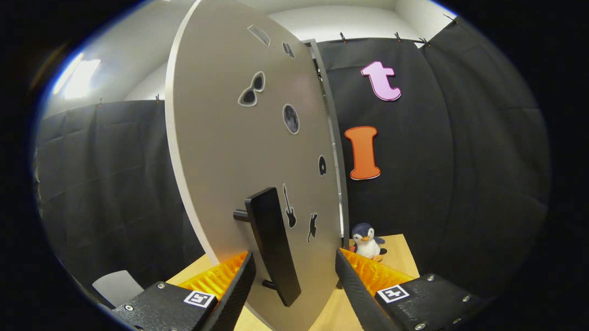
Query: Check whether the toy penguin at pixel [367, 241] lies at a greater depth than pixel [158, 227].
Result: Nope
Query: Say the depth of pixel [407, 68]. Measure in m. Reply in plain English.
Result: Seen from the camera, pixel [407, 68] lies at a depth of 0.668 metres.
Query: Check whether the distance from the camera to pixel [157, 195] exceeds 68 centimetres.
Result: Yep
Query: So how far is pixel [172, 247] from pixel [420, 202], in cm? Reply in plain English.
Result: The distance separating pixel [172, 247] and pixel [420, 202] is roughly 156.3 centimetres.
